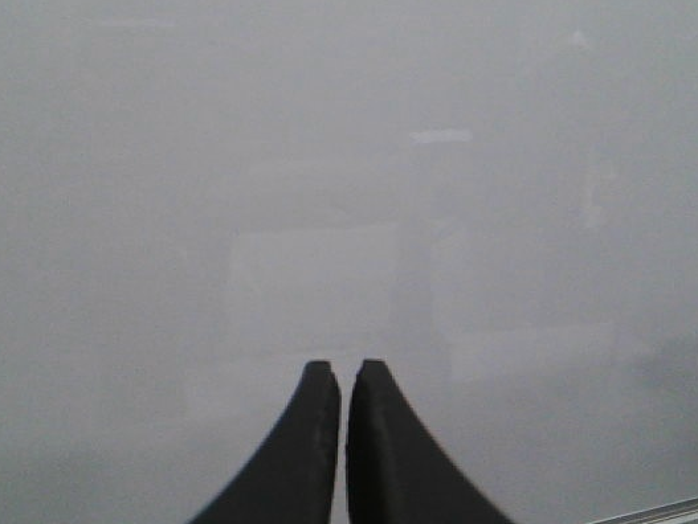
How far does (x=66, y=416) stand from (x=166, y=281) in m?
0.065

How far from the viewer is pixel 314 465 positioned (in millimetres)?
81

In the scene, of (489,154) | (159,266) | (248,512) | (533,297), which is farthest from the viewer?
(533,297)

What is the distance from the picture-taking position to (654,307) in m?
0.327

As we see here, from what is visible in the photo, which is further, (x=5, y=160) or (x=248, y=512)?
(x=5, y=160)

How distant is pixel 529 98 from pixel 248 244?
0.133m

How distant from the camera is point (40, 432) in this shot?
0.258 meters

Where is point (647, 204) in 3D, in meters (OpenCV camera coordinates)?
(0.140, -0.027, 0.308)

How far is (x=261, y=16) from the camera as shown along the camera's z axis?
0.235 meters

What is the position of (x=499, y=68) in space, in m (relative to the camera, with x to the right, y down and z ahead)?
(0.062, -0.080, 0.266)

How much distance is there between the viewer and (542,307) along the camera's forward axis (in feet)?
1.008

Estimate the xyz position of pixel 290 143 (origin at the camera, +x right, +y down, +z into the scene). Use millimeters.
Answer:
(-23, -46, 252)

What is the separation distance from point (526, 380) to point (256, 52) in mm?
196

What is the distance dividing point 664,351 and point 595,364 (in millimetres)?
40

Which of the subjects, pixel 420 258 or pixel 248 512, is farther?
pixel 420 258

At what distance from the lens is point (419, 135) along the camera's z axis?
0.870 ft

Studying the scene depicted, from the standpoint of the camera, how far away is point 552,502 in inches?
13.66

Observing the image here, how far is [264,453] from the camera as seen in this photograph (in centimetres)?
8.3

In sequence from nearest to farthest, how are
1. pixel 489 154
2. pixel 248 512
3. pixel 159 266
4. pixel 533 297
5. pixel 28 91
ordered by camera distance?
pixel 248 512, pixel 28 91, pixel 159 266, pixel 489 154, pixel 533 297

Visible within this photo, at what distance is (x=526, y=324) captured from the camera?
0.307 meters

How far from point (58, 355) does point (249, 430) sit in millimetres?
83

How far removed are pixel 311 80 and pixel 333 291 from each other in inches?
3.43
